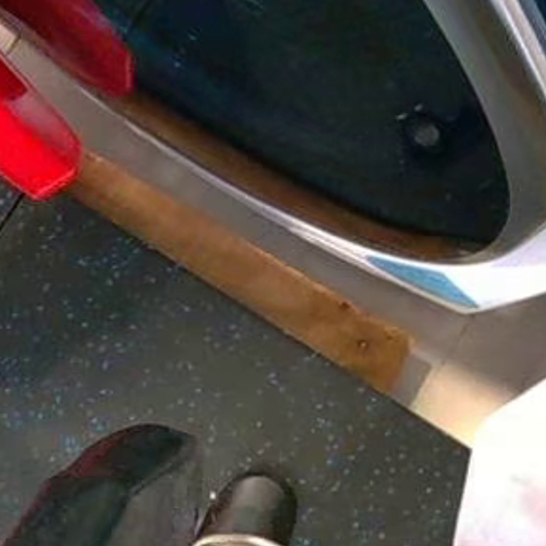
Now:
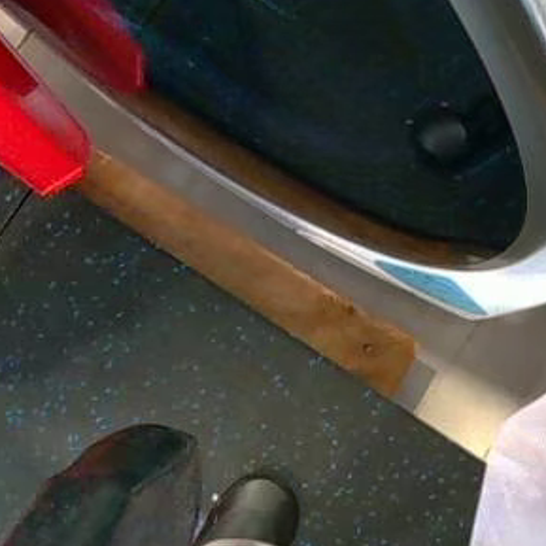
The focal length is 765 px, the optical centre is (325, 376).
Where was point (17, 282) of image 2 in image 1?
[12, 286]
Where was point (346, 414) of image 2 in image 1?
[342, 410]
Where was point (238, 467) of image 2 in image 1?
[235, 465]
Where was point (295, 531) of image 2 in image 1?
[293, 527]
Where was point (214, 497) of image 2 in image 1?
[212, 496]
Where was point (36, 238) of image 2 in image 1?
[30, 242]
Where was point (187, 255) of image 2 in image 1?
[181, 256]
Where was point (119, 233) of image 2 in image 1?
[112, 234]
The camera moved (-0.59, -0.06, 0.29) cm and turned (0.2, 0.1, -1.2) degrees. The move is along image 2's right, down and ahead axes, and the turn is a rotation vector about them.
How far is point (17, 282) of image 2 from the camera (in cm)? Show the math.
In image 1: (12, 286)
Lens distortion: small
With the camera's turn undone = (12, 286) rotated by (-0.2, -0.1, 1.2) degrees = (12, 282)
Parallax in x = 12 - 17 = -5 px, too small to triangulate
Estimated depth: about 64.7 cm
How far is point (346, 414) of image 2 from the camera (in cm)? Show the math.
In image 1: (342, 410)
Lens distortion: small
With the camera's turn undone = (342, 410) rotated by (-0.2, -0.1, 1.2) degrees = (340, 413)
Parallax in x = 340 - 346 = -6 px, too small to triangulate
Estimated depth: about 66.0 cm
